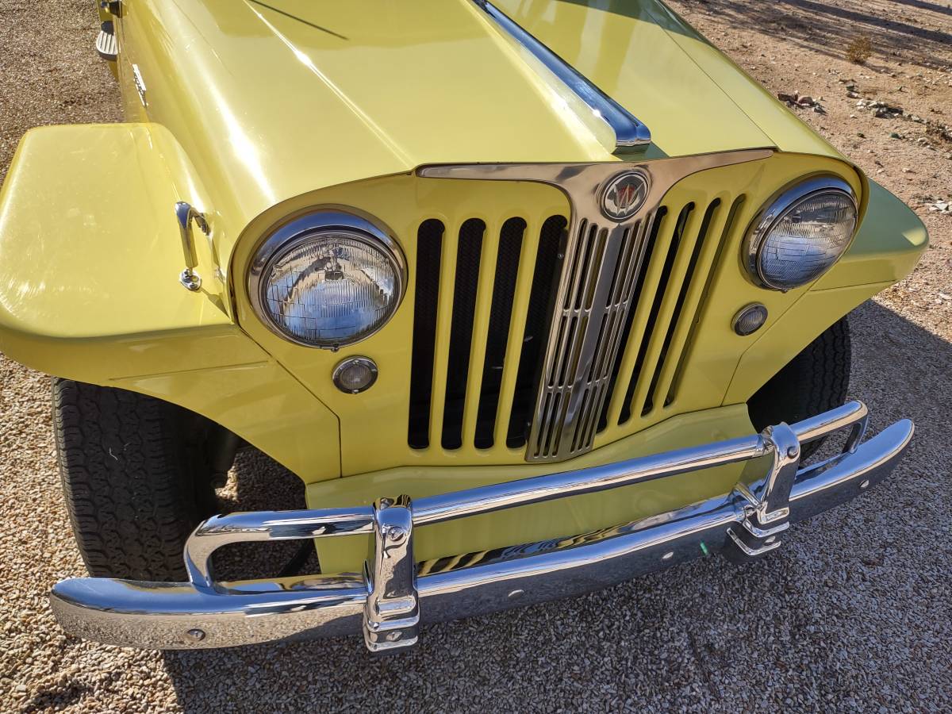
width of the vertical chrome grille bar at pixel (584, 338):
0.1 meters
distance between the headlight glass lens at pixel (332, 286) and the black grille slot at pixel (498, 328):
0.3 meters
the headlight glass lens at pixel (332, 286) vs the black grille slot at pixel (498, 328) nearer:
the headlight glass lens
